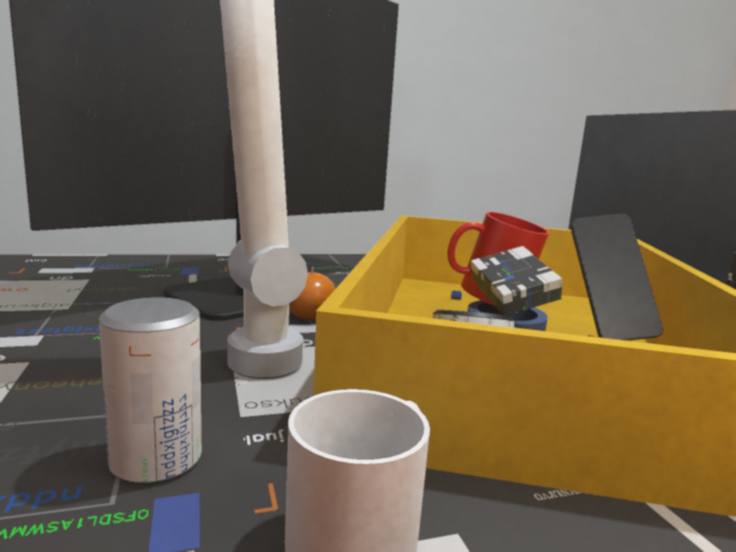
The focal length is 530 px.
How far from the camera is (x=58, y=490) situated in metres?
0.365

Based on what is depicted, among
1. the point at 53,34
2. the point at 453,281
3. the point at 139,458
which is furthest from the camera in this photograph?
the point at 453,281

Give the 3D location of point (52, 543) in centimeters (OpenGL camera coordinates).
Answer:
(-19.1, -16.2, -31.9)

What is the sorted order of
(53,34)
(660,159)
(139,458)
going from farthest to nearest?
(660,159) > (53,34) > (139,458)

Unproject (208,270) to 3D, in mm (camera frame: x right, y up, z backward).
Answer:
(-294, 11, -970)

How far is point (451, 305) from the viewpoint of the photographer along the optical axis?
0.840 m

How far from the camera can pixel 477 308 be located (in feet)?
2.202

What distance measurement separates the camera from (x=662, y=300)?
0.713m

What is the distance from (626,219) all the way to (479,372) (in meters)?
0.384

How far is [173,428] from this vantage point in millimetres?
372

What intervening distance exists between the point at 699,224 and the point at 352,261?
0.676m

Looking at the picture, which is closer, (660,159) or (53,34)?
(53,34)

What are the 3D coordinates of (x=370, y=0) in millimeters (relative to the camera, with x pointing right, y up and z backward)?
(4, 453, -865)

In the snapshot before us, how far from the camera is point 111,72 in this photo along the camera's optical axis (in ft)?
2.046

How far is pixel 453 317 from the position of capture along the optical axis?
0.526 metres

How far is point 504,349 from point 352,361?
11.5 centimetres

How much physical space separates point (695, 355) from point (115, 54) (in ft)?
2.181

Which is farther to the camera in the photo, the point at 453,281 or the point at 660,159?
the point at 660,159

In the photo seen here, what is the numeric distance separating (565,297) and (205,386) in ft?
2.160

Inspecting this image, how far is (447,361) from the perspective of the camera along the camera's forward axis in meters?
0.395

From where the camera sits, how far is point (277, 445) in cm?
43.5

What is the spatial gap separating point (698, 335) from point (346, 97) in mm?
615
